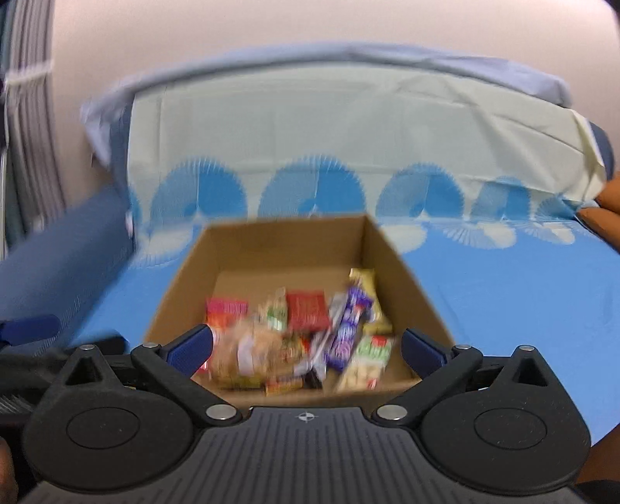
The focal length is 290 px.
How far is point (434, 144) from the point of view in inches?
26.91

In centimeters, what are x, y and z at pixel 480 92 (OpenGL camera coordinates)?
(51.4, 50.0, -63.7)

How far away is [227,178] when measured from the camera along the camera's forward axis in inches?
27.08

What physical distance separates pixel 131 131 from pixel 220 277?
50.5cm

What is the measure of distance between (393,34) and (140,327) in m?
1.007

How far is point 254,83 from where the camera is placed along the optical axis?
24.51 inches

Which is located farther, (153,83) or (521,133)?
(521,133)

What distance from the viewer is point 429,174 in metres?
0.710

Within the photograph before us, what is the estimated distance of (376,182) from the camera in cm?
71.4

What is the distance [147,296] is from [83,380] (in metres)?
0.506

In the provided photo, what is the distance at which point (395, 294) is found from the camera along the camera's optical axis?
0.363m

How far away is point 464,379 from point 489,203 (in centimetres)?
86.5

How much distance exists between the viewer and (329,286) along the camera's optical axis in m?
0.480

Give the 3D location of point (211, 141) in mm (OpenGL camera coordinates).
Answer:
(-242, 299, -656)

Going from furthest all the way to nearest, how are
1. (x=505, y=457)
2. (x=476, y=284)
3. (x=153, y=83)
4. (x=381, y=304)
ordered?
1. (x=153, y=83)
2. (x=476, y=284)
3. (x=381, y=304)
4. (x=505, y=457)

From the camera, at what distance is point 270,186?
2.301ft

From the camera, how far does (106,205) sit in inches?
23.23

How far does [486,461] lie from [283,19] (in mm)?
971

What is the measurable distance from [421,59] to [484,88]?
21.7cm

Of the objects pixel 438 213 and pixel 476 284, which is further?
pixel 438 213

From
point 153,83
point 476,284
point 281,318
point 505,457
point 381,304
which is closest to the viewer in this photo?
point 505,457

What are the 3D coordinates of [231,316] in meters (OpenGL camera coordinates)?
(-0.110, -0.081, -0.404)
